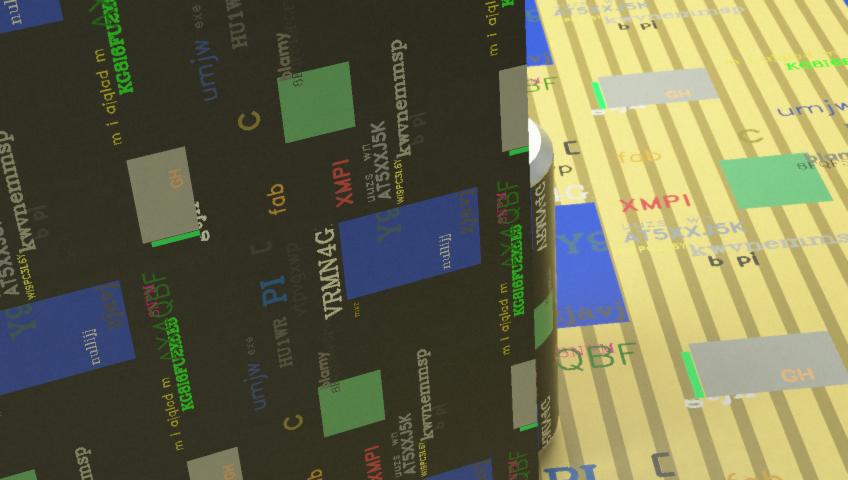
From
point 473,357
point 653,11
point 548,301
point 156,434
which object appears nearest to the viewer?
point 156,434

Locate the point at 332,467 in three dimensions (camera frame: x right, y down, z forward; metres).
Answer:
(-0.026, 0.065, 0.442)

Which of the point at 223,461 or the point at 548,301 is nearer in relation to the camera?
the point at 223,461

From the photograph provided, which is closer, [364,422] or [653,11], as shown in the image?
[364,422]

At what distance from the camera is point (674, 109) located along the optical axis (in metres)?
0.761

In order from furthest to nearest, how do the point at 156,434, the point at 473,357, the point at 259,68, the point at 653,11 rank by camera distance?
1. the point at 653,11
2. the point at 473,357
3. the point at 156,434
4. the point at 259,68

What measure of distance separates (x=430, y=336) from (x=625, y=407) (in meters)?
0.172

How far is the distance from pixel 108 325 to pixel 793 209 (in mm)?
381

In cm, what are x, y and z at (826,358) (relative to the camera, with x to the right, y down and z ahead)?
(15.4, 4.5, 59.7)

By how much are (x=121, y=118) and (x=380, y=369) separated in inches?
4.33

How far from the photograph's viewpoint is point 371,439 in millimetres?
442

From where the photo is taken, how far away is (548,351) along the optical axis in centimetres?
53.9

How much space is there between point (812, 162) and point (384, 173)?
1.210 feet

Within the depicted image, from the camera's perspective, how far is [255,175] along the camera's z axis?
383 millimetres

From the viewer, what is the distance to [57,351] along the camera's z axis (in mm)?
389

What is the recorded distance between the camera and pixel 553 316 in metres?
0.537

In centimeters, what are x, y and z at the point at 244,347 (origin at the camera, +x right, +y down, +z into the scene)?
(-4.7, 2.8, 40.9)

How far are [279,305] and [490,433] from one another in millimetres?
87

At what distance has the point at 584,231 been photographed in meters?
0.679

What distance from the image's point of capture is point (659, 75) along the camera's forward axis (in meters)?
0.790

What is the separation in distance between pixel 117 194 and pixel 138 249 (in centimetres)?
1.7

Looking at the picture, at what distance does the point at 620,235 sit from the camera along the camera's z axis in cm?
67.4

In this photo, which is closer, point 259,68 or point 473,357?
point 259,68
